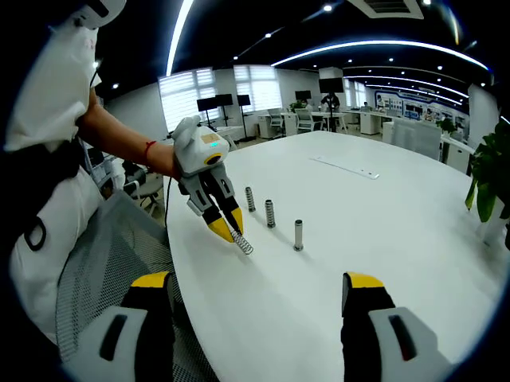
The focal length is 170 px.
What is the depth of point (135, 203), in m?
0.330
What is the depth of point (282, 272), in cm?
24.1
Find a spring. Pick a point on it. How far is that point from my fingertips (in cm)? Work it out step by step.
Where the fingertips would meet: at (263, 273), depth ~ 12.5 cm
Spring: at (240, 240), depth ~ 27.0 cm
Ahead = object depth - fingertip depth = 27.0 - 12.5 = 14.5 cm
Right of the fingertips ~ -3.4 cm
Down from the fingertips ~ 1.1 cm
Distance = sqrt(ahead**2 + right**2 + down**2) = sqrt(14.5**2 + (-3.4)**2 + 1.1**2) = 14.9 cm
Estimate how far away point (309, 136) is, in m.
1.100
